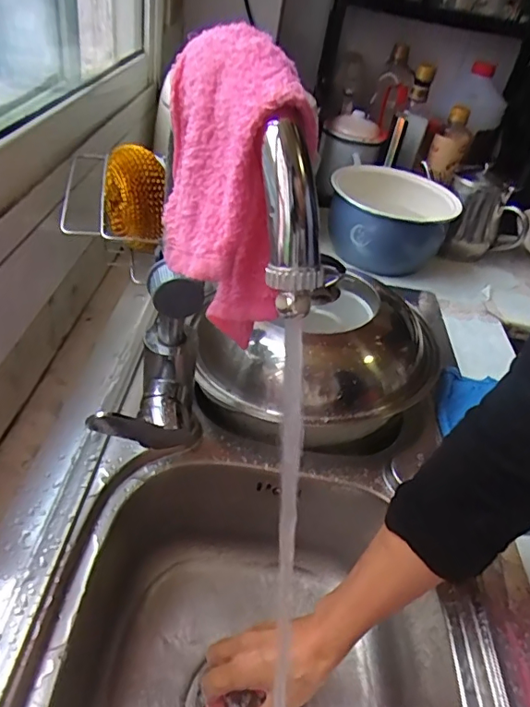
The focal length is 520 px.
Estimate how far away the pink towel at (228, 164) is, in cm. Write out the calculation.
Edge pixels: (248, 24), (230, 337)
Actual span: about 16.5 cm
Span in the image = sqrt((248 - 230)^2 + (337 - 24)^2) = 314 px
Depth = focal length * actual span / span in the image = 520 * 16.5 / 314 = 27.3 cm
